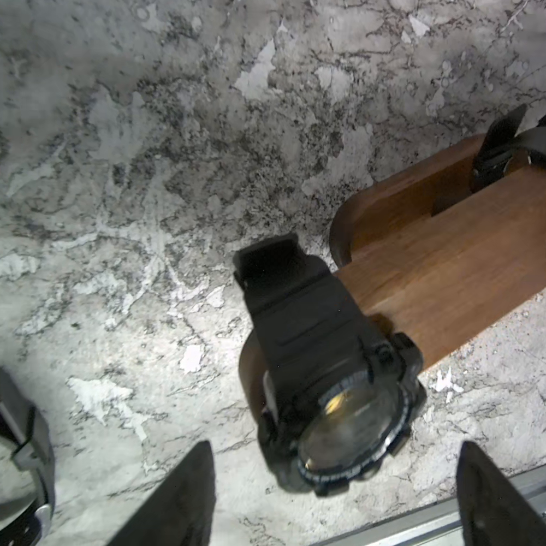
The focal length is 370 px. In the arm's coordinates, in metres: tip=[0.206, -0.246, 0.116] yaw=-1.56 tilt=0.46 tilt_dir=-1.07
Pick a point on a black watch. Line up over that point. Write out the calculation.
Black watch: pixel (344, 393)
Where the gripper would land: (325, 452)
Error right in the picture ~ 0.005 m
Error up in the picture ~ 0.016 m
Picture right, in the arm's axes = (cos(yaw), sin(yaw)) = (cos(-1.56), sin(-1.56)) = (0.011, -1.000)
Picture up, in the arm's axes = (-sin(yaw), cos(yaw)) = (1.000, 0.011)
Move = error right * picture right + error up * picture up = 0.005 * (0.011, -1.000) + 0.016 * (1.000, 0.011) = (0.016, -0.005) m
Goal = tip + move = (0.206, -0.246) + (0.016, -0.005) = (0.222, -0.251) m
Distance to move = sqrt(0.016**2 + (-0.005)**2) = 0.017 m
Lined up already (within 0.02 m)? 0.017 < 0.02, so yes
